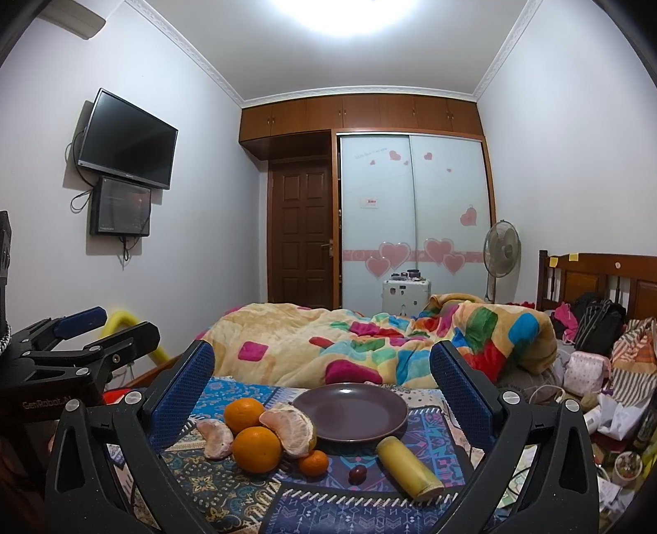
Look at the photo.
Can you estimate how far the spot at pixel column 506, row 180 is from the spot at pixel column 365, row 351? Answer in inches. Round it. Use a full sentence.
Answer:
Between the spot at pixel column 365, row 351 and the spot at pixel column 506, row 180, the distance is 78 in.
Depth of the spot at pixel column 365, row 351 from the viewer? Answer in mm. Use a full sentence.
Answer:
The spot at pixel column 365, row 351 has a depth from the camera of 797 mm.
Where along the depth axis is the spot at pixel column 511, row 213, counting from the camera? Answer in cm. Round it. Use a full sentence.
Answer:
In this image, the depth of the spot at pixel column 511, row 213 is roughly 172 cm.
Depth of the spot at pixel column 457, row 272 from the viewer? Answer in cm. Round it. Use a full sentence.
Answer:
The spot at pixel column 457, row 272 sits 211 cm from the camera.
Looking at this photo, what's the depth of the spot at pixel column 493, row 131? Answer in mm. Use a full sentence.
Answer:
In camera coordinates, the spot at pixel column 493, row 131 has a depth of 1760 mm.
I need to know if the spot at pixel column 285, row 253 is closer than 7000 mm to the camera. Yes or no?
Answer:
yes
